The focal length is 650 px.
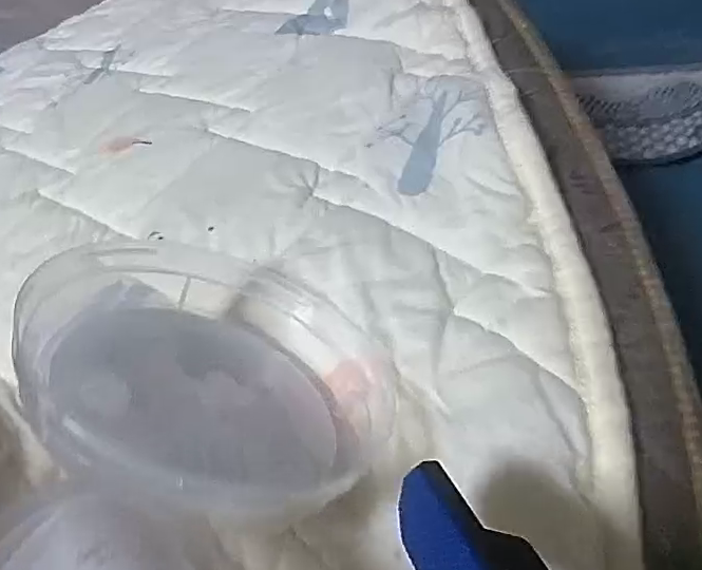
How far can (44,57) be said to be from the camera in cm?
41.1

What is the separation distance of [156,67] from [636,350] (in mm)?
286

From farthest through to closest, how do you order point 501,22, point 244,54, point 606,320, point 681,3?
1. point 681,3
2. point 244,54
3. point 501,22
4. point 606,320

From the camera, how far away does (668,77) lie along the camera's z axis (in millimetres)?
653

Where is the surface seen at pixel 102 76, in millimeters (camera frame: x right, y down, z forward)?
(-144, -127, 357)

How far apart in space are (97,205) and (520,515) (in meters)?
0.220

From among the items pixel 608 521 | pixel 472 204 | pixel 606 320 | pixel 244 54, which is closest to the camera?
pixel 608 521

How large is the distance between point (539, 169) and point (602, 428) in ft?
0.299

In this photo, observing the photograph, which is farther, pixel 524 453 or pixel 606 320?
pixel 606 320

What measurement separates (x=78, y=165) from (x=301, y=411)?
7.90 inches

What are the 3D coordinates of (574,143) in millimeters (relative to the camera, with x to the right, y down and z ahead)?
(86, -52, 232)

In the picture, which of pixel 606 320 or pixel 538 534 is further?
pixel 606 320

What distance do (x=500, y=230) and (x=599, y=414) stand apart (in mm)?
68

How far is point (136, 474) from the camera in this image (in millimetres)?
122

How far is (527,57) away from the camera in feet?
0.877

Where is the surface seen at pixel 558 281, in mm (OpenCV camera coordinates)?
(62, -1, 187)

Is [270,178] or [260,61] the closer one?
[270,178]

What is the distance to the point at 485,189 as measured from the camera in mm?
213

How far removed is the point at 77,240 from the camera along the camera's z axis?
262 millimetres

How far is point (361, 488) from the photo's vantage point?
16.3 cm

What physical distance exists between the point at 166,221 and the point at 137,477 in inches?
5.83

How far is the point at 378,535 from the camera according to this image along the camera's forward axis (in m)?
0.153

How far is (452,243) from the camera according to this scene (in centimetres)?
20.4
